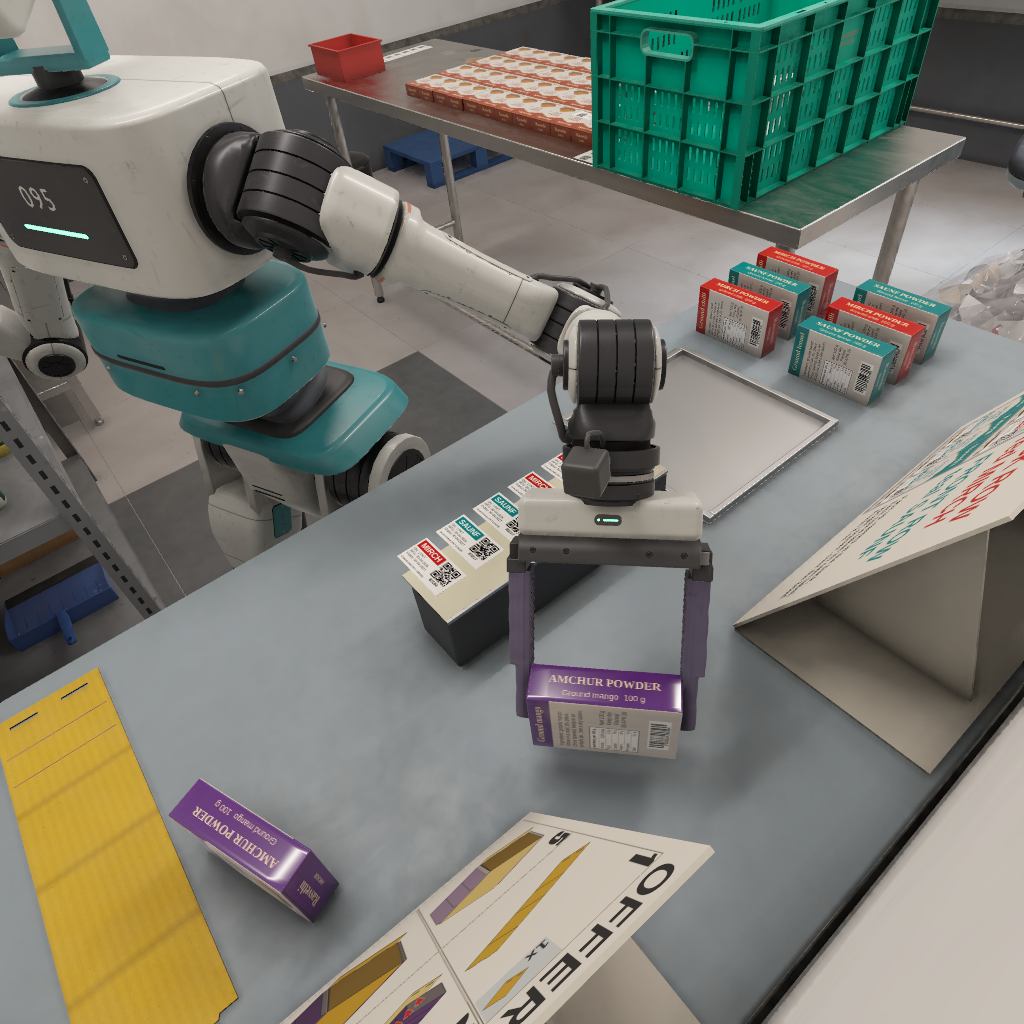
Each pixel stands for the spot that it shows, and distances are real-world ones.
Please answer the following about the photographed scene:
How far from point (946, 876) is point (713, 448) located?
2.588ft

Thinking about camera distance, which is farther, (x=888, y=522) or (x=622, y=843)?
(x=888, y=522)

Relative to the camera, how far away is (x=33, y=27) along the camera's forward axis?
2.92 m

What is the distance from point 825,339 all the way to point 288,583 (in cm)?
71.3

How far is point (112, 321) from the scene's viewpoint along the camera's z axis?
79.3 cm

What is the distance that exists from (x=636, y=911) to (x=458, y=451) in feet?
2.21

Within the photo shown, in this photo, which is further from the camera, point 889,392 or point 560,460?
point 889,392

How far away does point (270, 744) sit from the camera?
0.63 meters

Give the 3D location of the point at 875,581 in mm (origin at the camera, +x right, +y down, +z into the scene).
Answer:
(316, 60, 603)

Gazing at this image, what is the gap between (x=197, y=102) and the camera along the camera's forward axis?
0.61 meters

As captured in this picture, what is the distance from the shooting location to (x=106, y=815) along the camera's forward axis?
593 mm

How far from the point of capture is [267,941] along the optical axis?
0.51 meters

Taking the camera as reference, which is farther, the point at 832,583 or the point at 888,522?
the point at 888,522

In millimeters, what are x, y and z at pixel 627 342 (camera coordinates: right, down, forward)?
(76, -112, 458)

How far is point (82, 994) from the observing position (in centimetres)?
50.0

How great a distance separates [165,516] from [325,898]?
190.6 cm

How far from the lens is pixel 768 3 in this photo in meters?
1.61

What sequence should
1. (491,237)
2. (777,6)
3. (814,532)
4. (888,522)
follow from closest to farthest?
(888,522) < (814,532) < (777,6) < (491,237)

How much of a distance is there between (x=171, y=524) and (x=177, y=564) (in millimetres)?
185

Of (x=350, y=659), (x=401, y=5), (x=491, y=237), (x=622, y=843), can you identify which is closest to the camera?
(x=622, y=843)

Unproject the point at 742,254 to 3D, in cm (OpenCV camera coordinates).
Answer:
(99.5, -111.2, 299.1)

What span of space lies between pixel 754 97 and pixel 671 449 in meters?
0.77

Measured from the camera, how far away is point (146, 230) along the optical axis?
2.094ft
